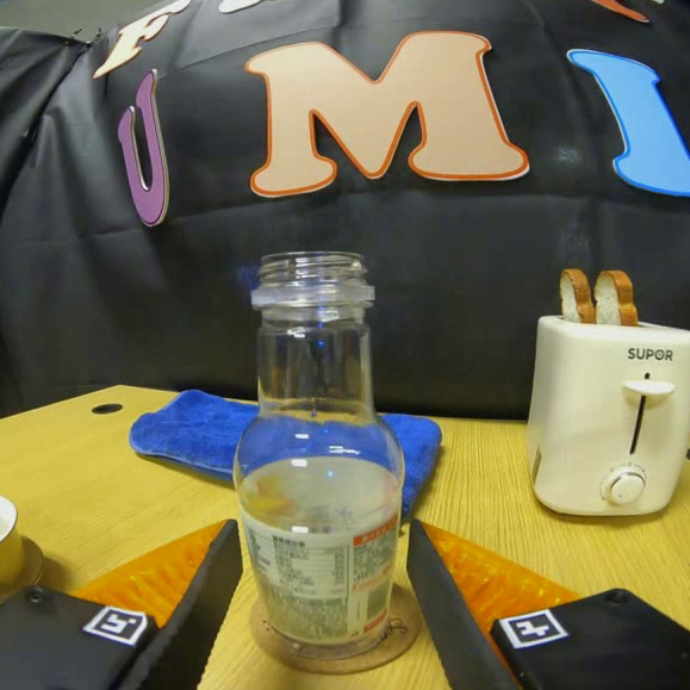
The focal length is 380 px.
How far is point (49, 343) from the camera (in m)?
0.82
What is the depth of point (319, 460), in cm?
11.3
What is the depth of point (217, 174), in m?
0.53
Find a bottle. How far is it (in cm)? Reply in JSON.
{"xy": [316, 455], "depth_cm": 11.4}
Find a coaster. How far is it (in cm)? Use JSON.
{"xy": [279, 646], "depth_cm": 14.4}
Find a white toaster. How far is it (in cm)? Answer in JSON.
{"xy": [617, 372], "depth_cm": 20.7}
